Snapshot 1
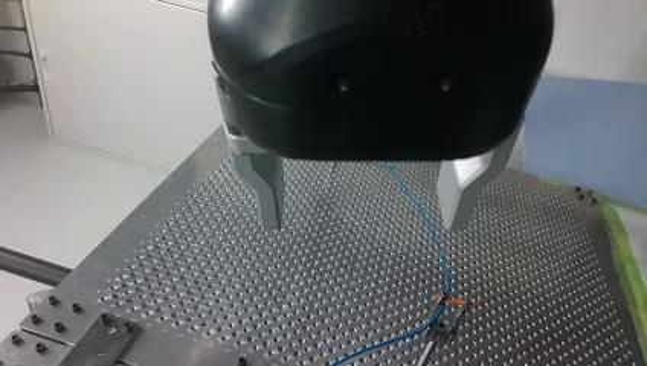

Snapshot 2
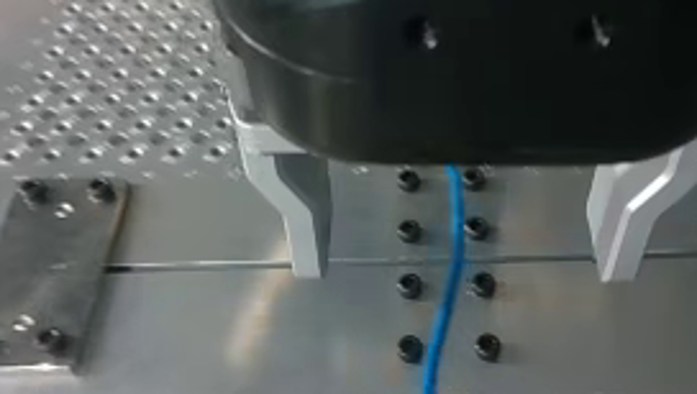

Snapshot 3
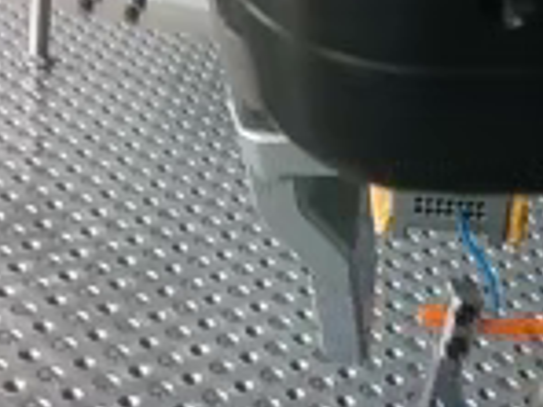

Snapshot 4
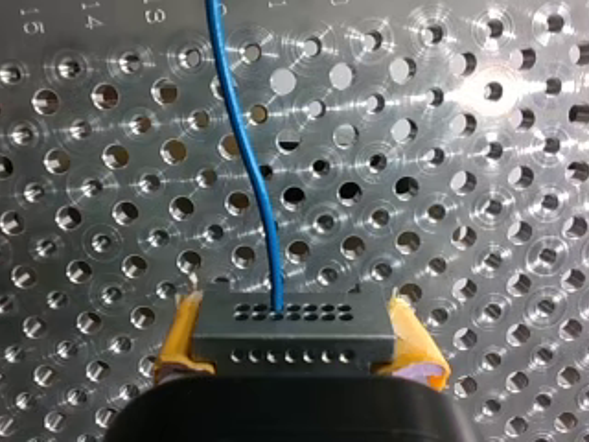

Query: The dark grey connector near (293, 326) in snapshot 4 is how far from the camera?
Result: As far as I can tell, the dark grey connector near (293, 326) in snapshot 4 is 10.5 centimeters from the camera.
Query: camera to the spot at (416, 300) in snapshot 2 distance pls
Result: As far as I can tell, the spot at (416, 300) in snapshot 2 is 31.8 centimeters from the camera.
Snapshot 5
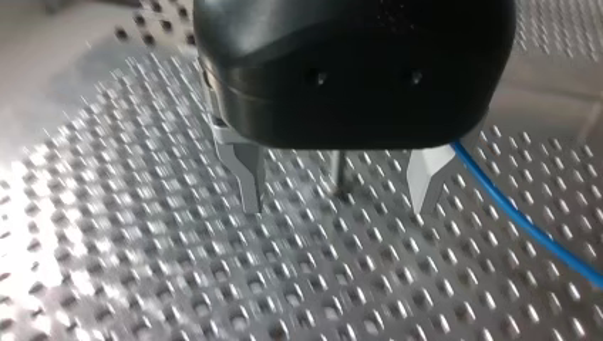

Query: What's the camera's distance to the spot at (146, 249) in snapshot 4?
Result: Along the camera's viewing axis, the spot at (146, 249) in snapshot 4 is 20.0 centimeters out.
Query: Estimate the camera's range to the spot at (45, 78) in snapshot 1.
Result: The camera's distance to the spot at (45, 78) in snapshot 1 comes out to 182.1 centimeters.
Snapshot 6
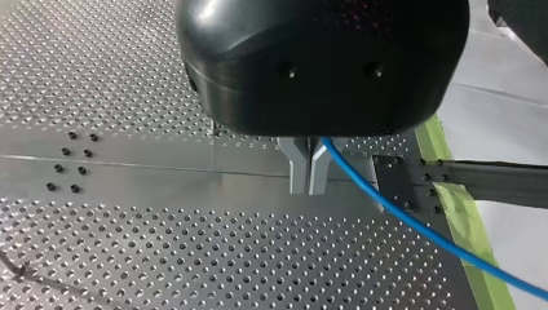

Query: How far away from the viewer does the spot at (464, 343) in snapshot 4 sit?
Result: The distance between the lens and the spot at (464, 343) in snapshot 4 is 21.4 centimeters.
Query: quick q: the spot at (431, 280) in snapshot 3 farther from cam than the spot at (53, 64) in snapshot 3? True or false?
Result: false
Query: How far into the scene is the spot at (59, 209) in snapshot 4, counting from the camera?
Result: The photo places the spot at (59, 209) in snapshot 4 at a depth of 19.5 centimeters.
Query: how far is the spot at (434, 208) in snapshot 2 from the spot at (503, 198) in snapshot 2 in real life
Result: Going straight from the spot at (503, 198) in snapshot 2 to the spot at (434, 208) in snapshot 2 covers 3.2 centimeters.
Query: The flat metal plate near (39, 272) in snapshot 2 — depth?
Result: Along the camera's viewing axis, the flat metal plate near (39, 272) in snapshot 2 is 33.8 centimeters out.
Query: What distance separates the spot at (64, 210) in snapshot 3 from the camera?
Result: In camera coordinates, the spot at (64, 210) in snapshot 3 has a depth of 54.7 centimeters.
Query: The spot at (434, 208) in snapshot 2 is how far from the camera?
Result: Looking through the camera, the spot at (434, 208) in snapshot 2 is about 35.1 centimeters away.
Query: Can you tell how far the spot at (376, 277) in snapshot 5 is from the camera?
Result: From the lens, the spot at (376, 277) in snapshot 5 is about 22.2 centimeters away.
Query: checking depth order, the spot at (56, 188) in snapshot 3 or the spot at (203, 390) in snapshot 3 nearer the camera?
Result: Between the spot at (203, 390) in snapshot 3 and the spot at (56, 188) in snapshot 3, the nearer to the camera turns out to be the spot at (203, 390) in snapshot 3.
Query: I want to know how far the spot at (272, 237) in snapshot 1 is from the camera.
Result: The z-distance from the camera to the spot at (272, 237) in snapshot 1 is 72.9 centimeters.
